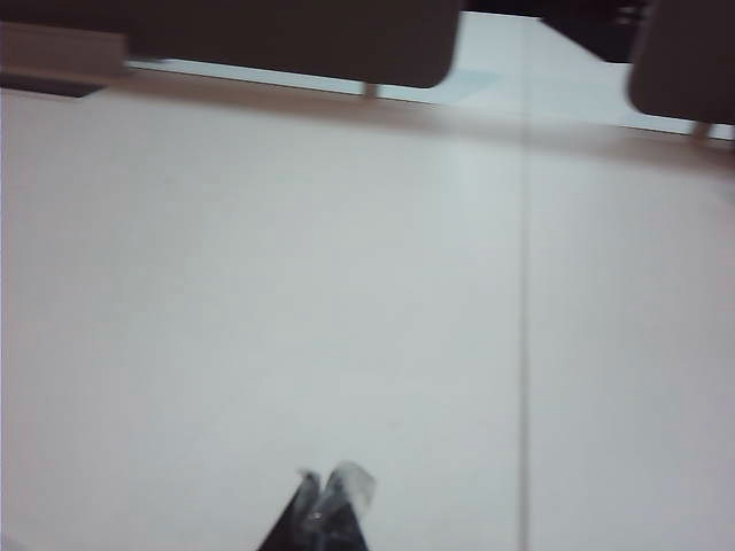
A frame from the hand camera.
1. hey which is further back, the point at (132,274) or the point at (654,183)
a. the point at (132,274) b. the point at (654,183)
b
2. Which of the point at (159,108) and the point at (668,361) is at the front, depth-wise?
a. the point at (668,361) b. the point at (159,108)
a
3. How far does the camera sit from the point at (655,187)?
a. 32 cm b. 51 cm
b
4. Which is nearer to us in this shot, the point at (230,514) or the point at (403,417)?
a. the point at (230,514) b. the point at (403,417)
a
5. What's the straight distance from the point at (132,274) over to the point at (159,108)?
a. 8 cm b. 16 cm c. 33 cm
c
